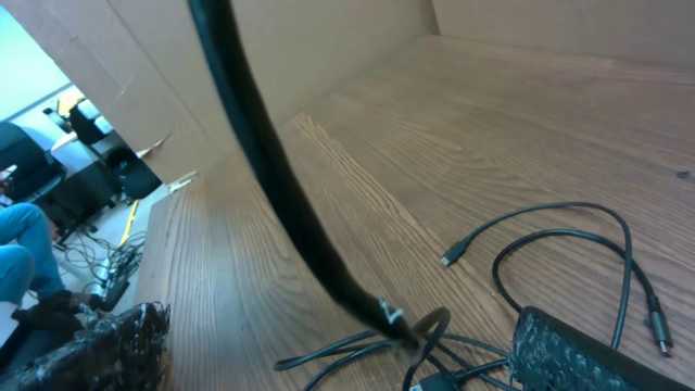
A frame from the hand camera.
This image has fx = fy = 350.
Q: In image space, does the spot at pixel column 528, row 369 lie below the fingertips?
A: yes
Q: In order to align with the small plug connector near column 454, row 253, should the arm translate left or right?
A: right
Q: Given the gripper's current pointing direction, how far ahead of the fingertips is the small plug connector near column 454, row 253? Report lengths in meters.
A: 0.236 meters
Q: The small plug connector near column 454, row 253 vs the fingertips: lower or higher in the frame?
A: higher
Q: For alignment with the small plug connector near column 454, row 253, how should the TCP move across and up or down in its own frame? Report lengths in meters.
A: right: 0.113 meters, down: 0.137 meters
